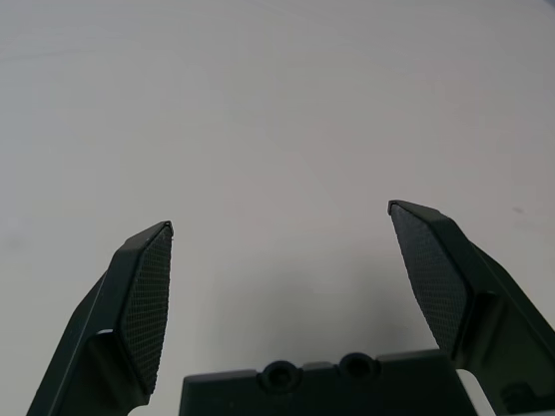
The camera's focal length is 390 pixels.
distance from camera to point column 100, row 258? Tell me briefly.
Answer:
Its depth is about 25.9 cm.
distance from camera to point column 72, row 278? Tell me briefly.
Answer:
Its depth is about 25.1 cm.
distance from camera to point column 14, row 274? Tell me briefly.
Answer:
Its depth is about 25.1 cm.
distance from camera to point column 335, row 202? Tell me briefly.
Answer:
Its depth is about 29.1 cm.
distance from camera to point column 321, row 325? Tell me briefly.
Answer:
Its depth is about 24.2 cm.
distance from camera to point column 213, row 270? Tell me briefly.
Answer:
Its depth is about 25.8 cm.
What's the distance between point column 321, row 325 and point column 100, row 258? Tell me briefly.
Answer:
Roughly 15.0 cm in a straight line.
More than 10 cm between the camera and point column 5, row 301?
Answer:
Yep.
